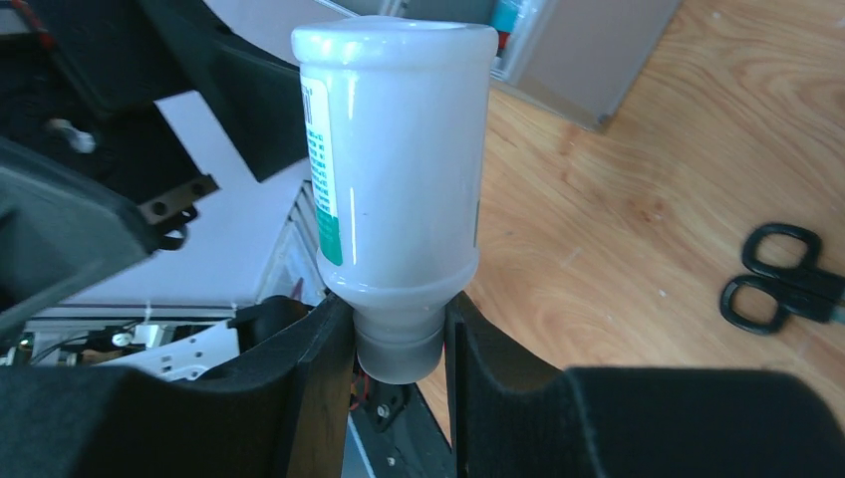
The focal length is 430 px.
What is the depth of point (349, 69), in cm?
8.1
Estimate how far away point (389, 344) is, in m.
0.119
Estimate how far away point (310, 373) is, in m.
0.082
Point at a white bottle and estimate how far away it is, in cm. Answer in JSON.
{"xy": [395, 74], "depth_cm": 8.1}
